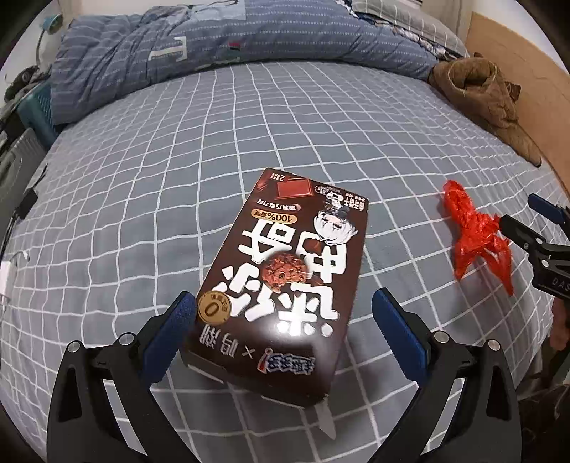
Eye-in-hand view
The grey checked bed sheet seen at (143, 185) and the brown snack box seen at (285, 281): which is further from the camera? The grey checked bed sheet
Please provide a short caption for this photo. A snack box and a red wrapper on a bed.
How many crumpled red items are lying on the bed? There is one crumpled red item on the bed.
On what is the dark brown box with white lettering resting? On a grey checked bed sheet.
